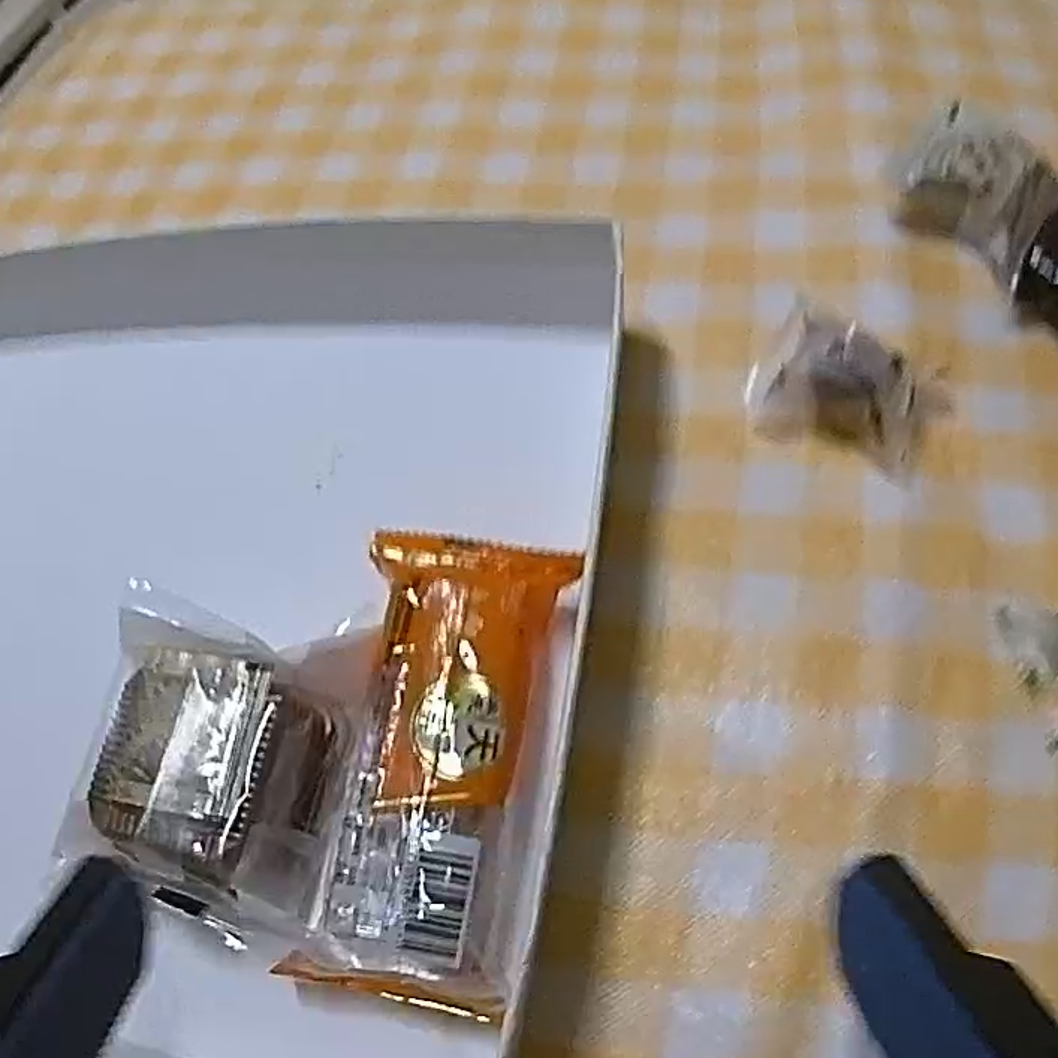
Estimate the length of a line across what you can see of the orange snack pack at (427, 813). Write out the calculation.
Physical span: about 12.2 cm
Edge pixels: (387, 994), (487, 542)
Apparent span = sqrt((487 - 387)^2 + (994 - 542)^2) = 463 px
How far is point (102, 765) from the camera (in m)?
0.23
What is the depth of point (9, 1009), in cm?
7.7
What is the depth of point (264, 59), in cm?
42.8
